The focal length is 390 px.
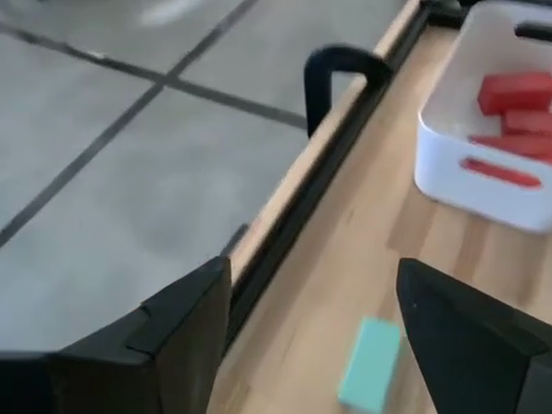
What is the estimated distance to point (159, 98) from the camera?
1.928 m

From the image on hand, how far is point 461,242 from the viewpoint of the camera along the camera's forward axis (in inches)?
12.58

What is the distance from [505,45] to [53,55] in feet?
8.432

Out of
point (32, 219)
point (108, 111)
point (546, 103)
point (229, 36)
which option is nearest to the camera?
point (546, 103)

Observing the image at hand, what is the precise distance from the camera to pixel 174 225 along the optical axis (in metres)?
1.458

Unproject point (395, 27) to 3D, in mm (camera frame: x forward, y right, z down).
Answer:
(487, 150, -225)

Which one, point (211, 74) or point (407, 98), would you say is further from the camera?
point (211, 74)

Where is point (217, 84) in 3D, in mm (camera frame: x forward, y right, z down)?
(1939, -287, -604)

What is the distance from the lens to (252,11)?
2320 millimetres

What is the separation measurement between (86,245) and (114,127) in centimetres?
64.0

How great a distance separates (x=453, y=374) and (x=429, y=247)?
0.847ft

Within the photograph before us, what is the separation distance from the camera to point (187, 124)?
1.786m

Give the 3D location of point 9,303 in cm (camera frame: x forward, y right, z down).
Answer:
(135.9, -91.8, 33.2)

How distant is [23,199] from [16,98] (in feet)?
2.550

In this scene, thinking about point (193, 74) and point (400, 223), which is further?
point (193, 74)

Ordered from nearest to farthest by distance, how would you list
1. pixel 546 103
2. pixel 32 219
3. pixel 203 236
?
pixel 546 103 → pixel 203 236 → pixel 32 219

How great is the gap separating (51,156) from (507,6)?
1875 millimetres

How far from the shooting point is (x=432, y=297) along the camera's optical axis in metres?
0.086

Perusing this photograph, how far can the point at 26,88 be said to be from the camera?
214.4cm

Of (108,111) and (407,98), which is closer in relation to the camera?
(407,98)

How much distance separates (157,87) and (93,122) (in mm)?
353

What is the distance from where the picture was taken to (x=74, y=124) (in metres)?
1.906

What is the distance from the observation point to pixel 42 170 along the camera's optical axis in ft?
5.704
